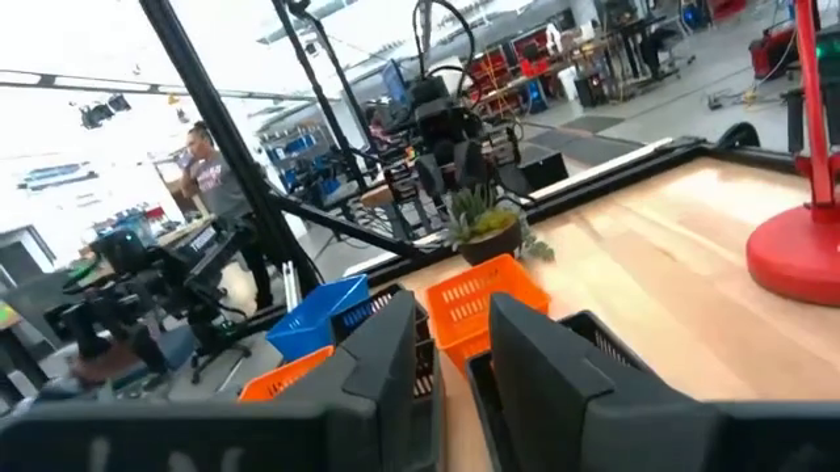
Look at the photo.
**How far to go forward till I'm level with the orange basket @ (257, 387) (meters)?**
Looks like 0.295m.

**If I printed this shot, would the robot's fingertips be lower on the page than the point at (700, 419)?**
No.

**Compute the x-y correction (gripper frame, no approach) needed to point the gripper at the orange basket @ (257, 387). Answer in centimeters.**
It's 19.6cm to the left and 27.4cm down in the gripper's frame.

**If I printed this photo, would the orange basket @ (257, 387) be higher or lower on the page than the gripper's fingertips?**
In the photo, the orange basket @ (257, 387) appears lower than the gripper's fingertips.

